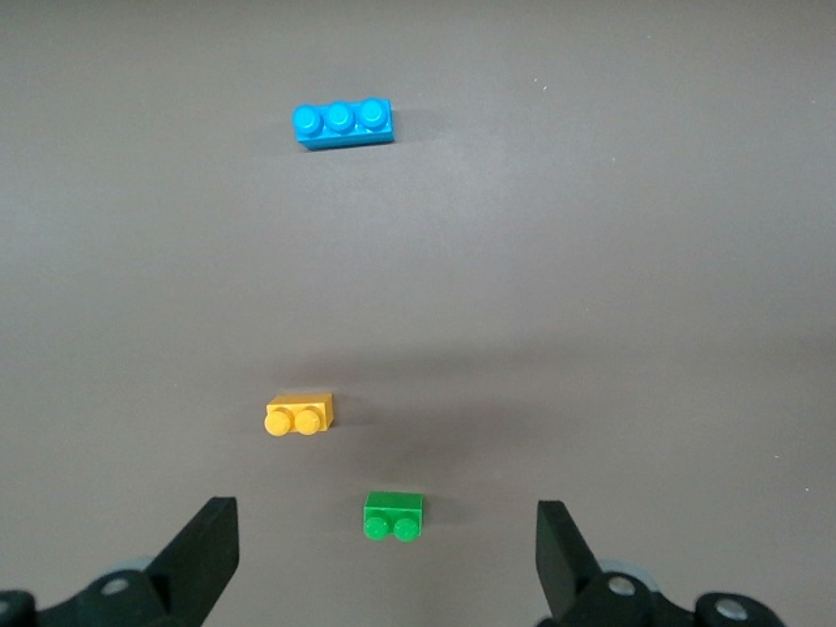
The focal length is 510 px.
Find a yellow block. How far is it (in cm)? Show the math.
Pixel: (306, 414)
Edges: (266, 416), (332, 413)
Size in the image = √((332 − 266)² + (416 − 413)²) = 66 px
Real size ≈ 6.7 cm
Distance = focal length × real size ÷ size in the image = 510 × 6.7 ÷ 66 = 51.8 cm
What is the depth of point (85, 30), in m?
0.520
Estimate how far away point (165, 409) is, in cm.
57.5
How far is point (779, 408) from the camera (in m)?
0.560
